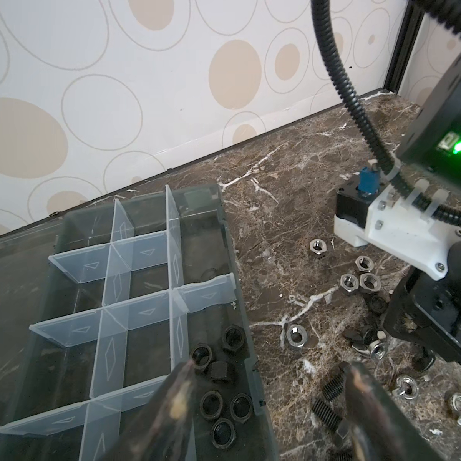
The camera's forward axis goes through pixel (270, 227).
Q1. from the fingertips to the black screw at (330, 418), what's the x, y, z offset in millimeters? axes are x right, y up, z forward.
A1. (53, -104, 129)

